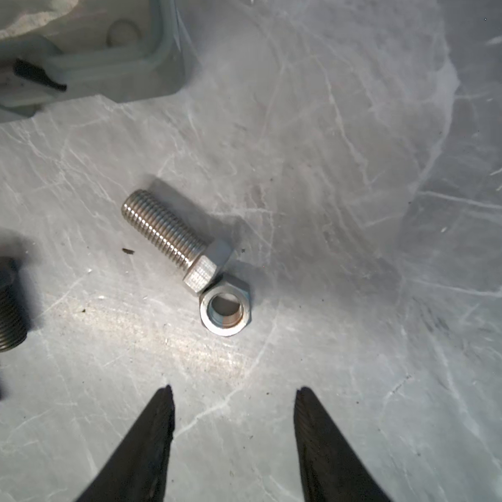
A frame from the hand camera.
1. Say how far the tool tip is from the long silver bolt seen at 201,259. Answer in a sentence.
The long silver bolt seen at 201,259 lies roughly 0.050 m from the fingertips.
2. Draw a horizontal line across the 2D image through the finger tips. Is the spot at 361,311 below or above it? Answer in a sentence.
The spot at 361,311 appears above the finger tips in the 2D image.
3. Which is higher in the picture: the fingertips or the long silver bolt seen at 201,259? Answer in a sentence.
In the picture, the long silver bolt seen at 201,259 appears higher than the fingertips.
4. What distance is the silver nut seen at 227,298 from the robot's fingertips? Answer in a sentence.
The straight-line distance between the gripper tips and the silver nut seen at 227,298 is 0.053 m.
